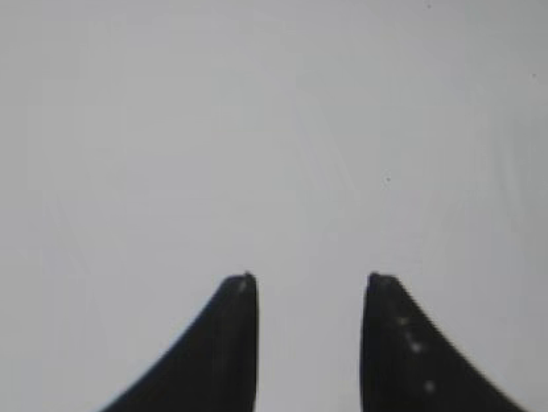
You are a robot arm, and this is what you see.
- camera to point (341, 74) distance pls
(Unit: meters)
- About 0.501 meters.
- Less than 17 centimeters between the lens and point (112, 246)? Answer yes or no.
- no
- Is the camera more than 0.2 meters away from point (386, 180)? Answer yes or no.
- yes
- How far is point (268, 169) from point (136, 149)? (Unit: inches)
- Best guess: 3.6 inches.
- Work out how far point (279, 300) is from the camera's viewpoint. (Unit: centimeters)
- I'd say 37.6 centimeters.
